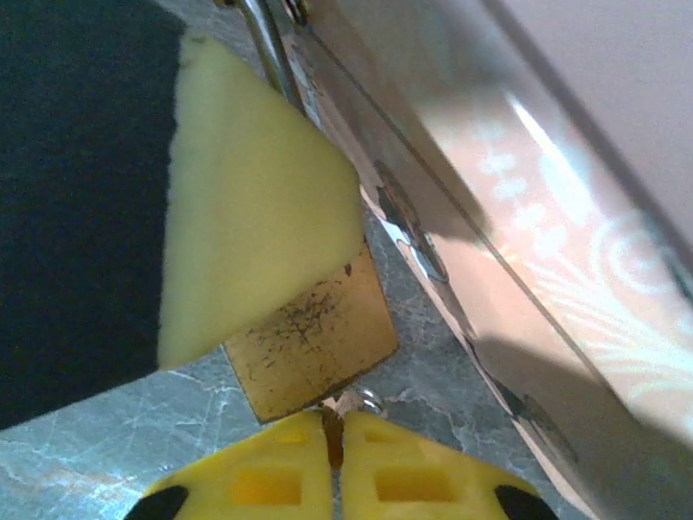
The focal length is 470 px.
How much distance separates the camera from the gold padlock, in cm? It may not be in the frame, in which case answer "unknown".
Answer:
8cm
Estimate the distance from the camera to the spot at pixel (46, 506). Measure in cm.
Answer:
11cm
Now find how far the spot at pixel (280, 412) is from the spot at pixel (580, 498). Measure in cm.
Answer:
7cm
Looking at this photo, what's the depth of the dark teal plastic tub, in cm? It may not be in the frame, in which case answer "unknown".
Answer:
unknown
